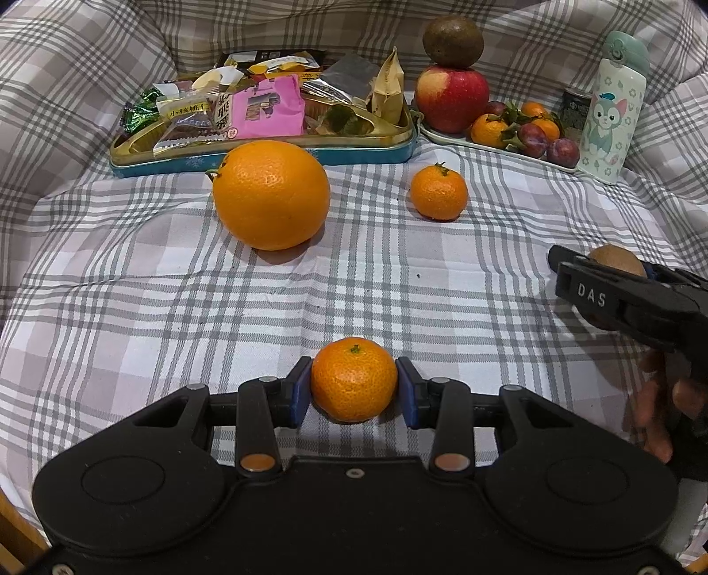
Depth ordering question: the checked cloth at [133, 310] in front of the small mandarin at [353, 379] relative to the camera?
No
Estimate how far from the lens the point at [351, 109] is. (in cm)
24.5 centimetres
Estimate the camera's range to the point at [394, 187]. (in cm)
24.1 centimetres
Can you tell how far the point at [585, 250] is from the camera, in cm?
22.5 centimetres
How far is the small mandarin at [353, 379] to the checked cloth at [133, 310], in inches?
5.9 inches
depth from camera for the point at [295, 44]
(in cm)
33.1 centimetres
